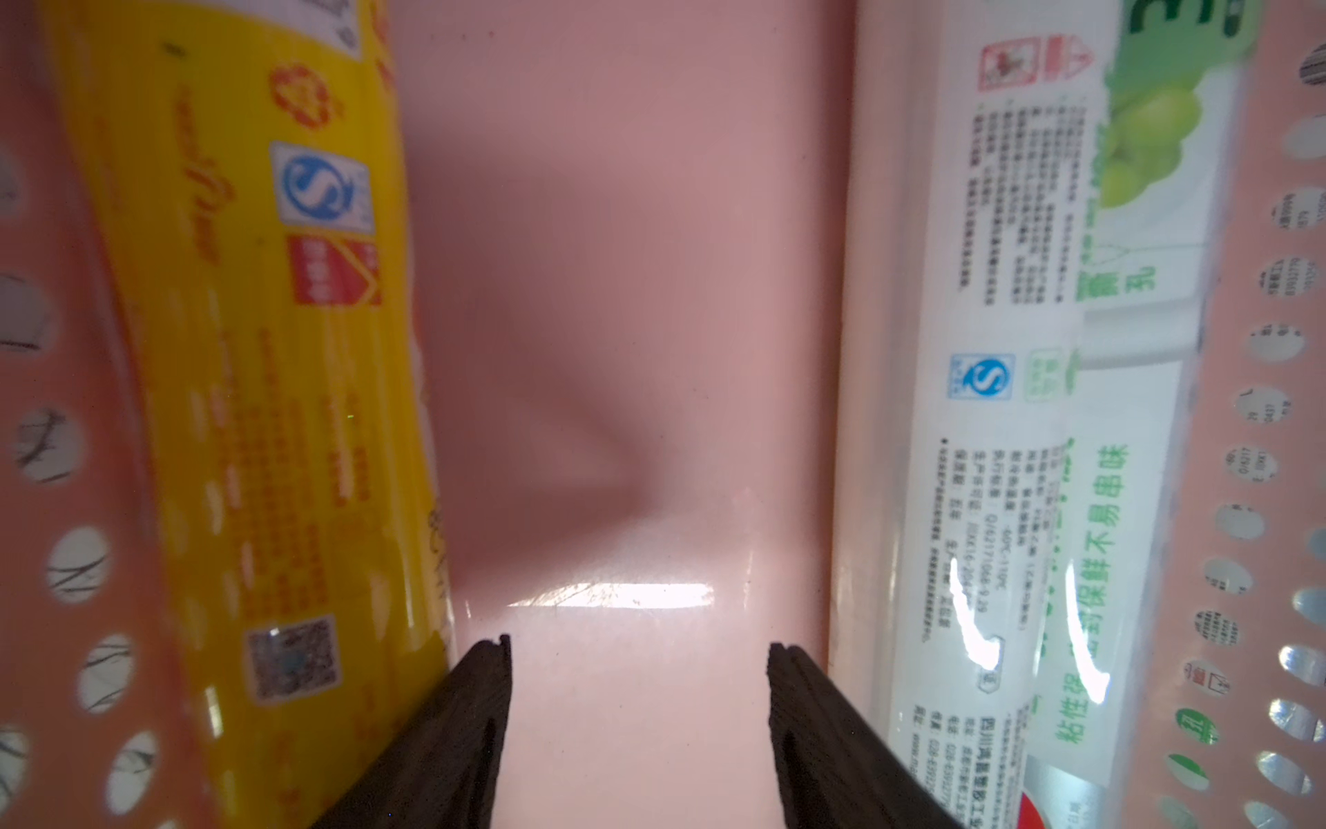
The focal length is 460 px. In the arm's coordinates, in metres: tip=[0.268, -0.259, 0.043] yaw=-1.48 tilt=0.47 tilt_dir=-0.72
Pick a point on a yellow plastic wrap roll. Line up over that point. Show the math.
Yellow plastic wrap roll: pixel (232, 101)
Spot straight below the gripper: (605, 594)
Error right in the image: about -0.055 m
Error up in the image: about 0.089 m
Image right, in the arm's axes = (cos(yaw), sin(yaw)) = (cos(-1.48), sin(-1.48)) = (0.091, -0.996)
Image up, in the arm's axes = (-sin(yaw), cos(yaw)) = (0.996, 0.091)
Move = error right * image right + error up * image up = -0.055 * (0.091, -0.996) + 0.089 * (0.996, 0.091) = (0.084, 0.063) m
Target = tip + move = (0.268, -0.259) + (0.084, 0.063) = (0.352, -0.196) m
Length of the move = sqrt(0.084^2 + 0.063^2) = 0.105 m
Lined up already (within 0.02 m)? 0.105 >= 0.02, so no
